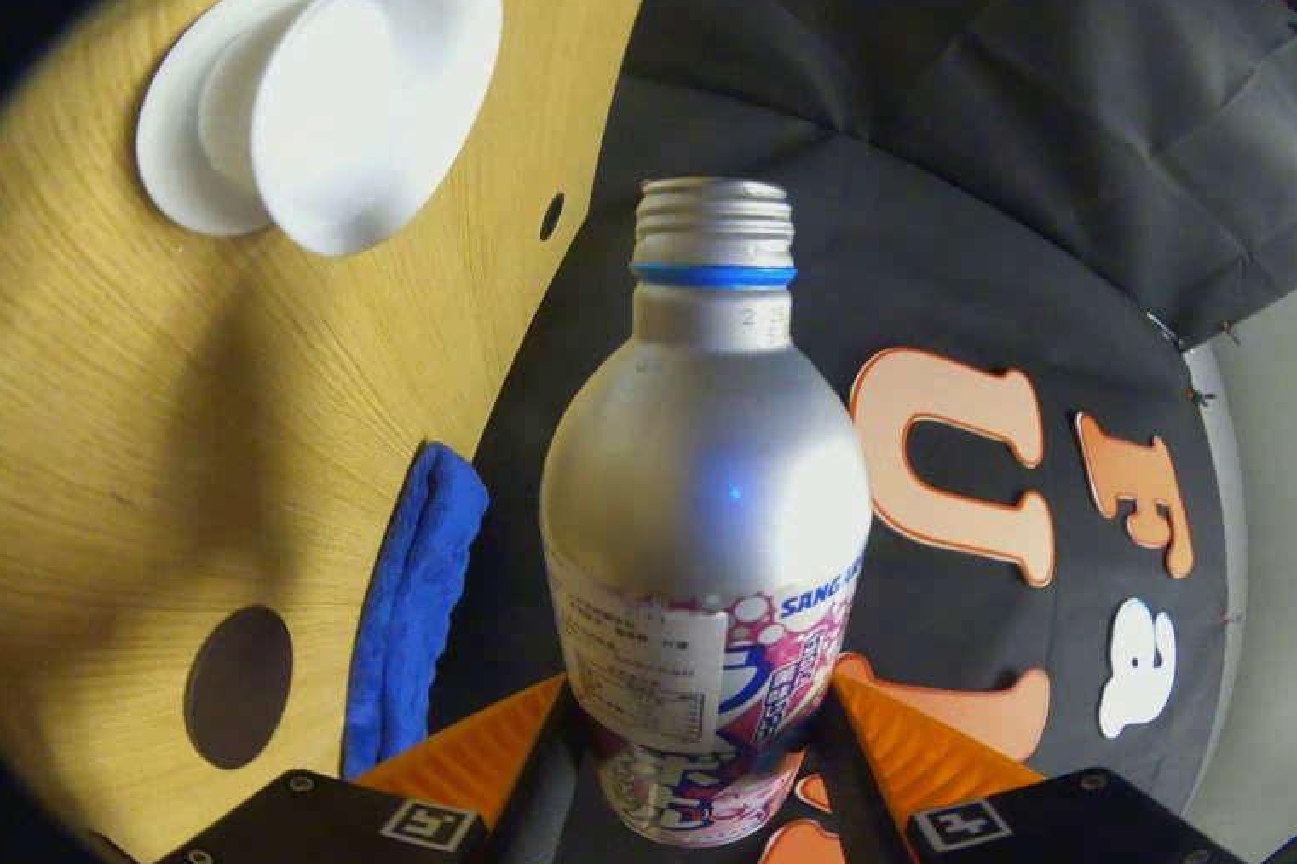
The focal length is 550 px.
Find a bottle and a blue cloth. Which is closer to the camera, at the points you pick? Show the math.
Bottle: at (708, 483), depth ≈ 7.5 cm
Blue cloth: at (442, 503), depth ≈ 32.7 cm
Depths: 7.5 < 32.7
Closer to the camera: bottle
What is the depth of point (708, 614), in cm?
7.6
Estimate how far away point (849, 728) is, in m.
0.104
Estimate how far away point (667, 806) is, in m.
0.105
